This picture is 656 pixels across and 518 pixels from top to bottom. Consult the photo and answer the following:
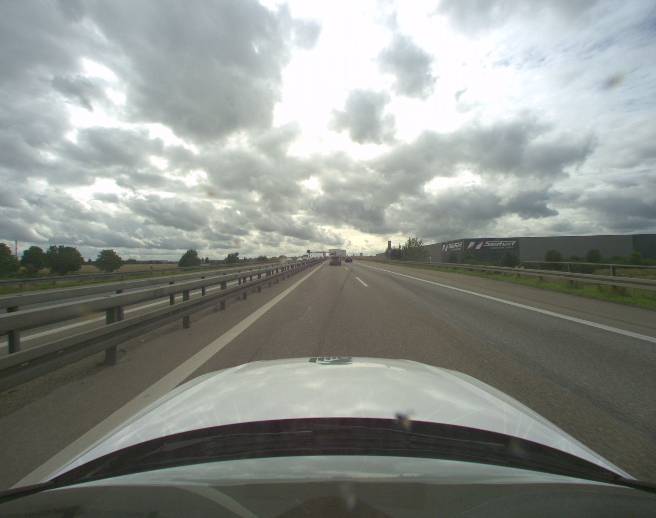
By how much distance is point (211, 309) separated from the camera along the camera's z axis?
25.5 feet

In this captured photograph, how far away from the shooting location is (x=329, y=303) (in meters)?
8.41

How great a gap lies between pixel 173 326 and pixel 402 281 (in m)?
12.4

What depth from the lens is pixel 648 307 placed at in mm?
7505

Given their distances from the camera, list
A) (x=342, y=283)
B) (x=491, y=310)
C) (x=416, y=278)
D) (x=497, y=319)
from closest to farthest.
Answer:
(x=497, y=319) → (x=491, y=310) → (x=342, y=283) → (x=416, y=278)

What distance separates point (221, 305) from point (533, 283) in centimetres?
1432

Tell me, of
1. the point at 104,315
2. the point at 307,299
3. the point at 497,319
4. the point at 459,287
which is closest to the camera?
the point at 104,315

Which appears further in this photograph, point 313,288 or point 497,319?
point 313,288

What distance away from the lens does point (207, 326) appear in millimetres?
5902

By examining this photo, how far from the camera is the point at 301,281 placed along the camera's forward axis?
658 inches

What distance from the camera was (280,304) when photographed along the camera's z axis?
8.56m

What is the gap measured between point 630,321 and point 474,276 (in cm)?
1265

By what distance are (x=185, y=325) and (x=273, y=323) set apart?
79.1 inches

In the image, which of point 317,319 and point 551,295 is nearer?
point 317,319

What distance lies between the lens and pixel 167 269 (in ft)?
103

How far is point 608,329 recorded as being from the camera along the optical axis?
5.23 metres

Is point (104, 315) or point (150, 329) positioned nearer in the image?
point (104, 315)

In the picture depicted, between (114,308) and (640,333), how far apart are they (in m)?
9.07

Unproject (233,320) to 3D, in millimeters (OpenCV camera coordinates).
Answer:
(-2289, 1469, 6409)

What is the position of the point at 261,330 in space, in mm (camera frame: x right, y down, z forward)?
(-1396, 1471, 5581)

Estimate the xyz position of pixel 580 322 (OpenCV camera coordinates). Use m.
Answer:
(5.45, 1.36, 5.78)

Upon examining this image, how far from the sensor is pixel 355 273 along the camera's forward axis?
75.4 ft

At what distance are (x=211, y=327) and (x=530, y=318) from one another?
7306mm
